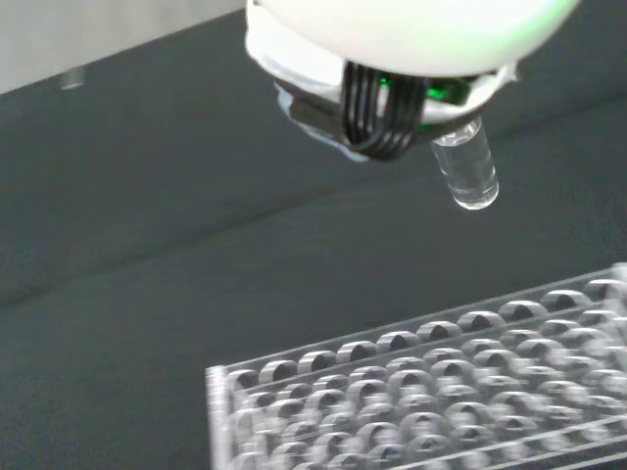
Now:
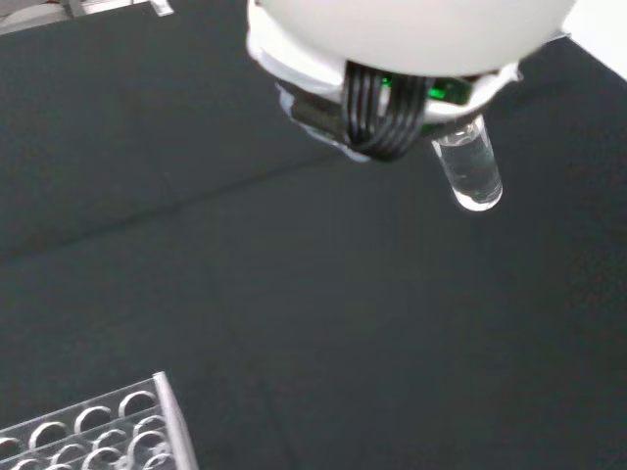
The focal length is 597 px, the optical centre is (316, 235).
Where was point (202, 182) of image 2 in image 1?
[587, 98]
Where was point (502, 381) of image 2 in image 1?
out of view
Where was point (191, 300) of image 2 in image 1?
[600, 213]
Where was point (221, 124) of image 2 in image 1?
[597, 39]
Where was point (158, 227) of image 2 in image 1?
[547, 143]
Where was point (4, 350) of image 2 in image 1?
[419, 250]
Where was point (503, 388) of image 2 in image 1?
out of view
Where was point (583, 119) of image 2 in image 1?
out of view
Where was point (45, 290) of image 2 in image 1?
[446, 200]
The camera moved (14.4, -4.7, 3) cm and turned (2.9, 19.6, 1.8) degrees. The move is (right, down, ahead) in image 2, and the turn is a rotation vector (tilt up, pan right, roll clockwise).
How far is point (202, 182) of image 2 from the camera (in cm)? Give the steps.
Same point in image 1: (587, 98)
Lens distortion: small
Without the rotation = (587, 98) rotated by (-2.9, -19.6, -1.8) degrees = (361, 135)
Shift in x = 361 - 202 = 159 px
Pixels from centre = 361 - 316 = 45 px
Depth = (focal length * move right - pixels from centre * move ahead) / shift = (597 * 14.4 - 45 * 3) / 159 = (8596.8 - 135) / 159 = 8461.8 / 159 = 53.2 cm
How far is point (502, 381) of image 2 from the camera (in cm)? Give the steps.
Same point in image 1: out of view, so can't triangulate
Depth by eye ~ 42.5 cm
